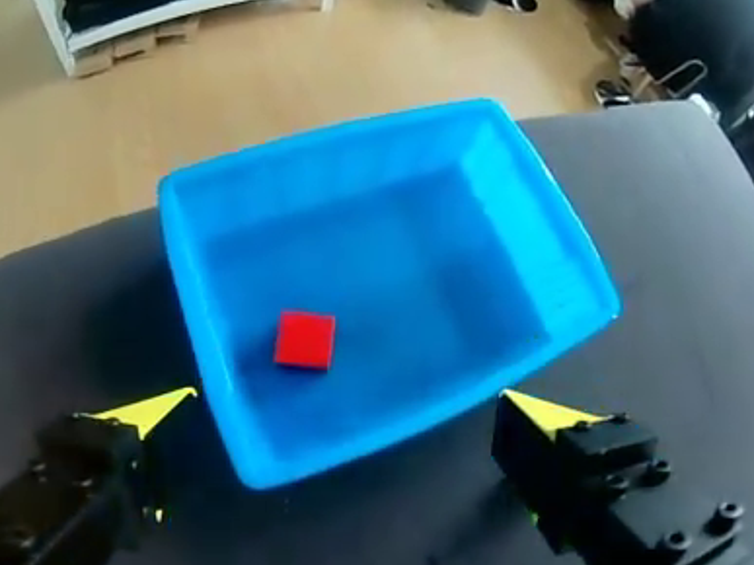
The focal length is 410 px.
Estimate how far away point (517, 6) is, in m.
1.704
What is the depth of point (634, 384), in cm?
25.3
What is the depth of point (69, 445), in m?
0.062
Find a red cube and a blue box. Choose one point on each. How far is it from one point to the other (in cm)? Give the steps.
Red cube: pixel (304, 339), depth ≈ 21.5 cm
Blue box: pixel (562, 244), depth ≈ 23.4 cm
Difference in the image plane ≈ 16.6 cm
Depth difference = 23.4 - 21.5 = 1.9 cm
Distance = sqrt(difference in the image plane^2 + depth difference^2) = sqrt(16.6^2 + 1.9^2) = 16.7 cm
